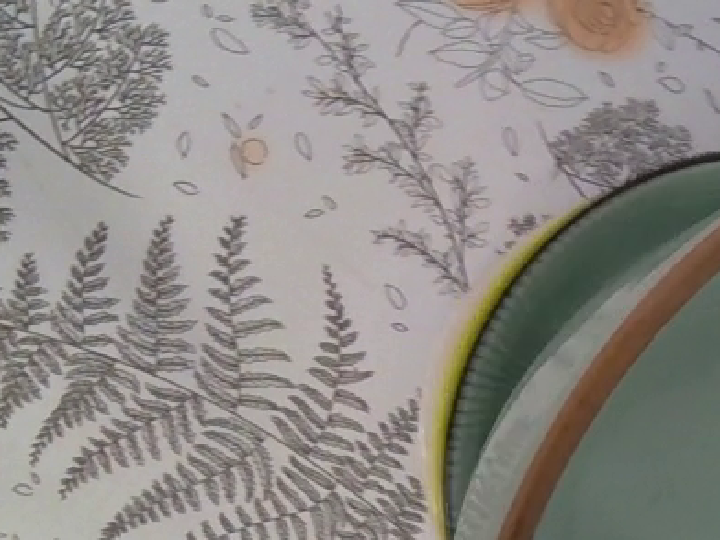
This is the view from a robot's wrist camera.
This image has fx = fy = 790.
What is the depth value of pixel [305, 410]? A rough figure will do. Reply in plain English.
Pixel [305, 410] has a depth from the camera of 23 centimeters.
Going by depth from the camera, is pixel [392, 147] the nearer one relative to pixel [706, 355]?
No
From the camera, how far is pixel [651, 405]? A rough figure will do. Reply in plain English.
The camera is separated from pixel [651, 405] by 13 centimeters.
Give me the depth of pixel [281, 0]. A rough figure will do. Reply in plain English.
The camera sees pixel [281, 0] at a depth of 24 centimeters.
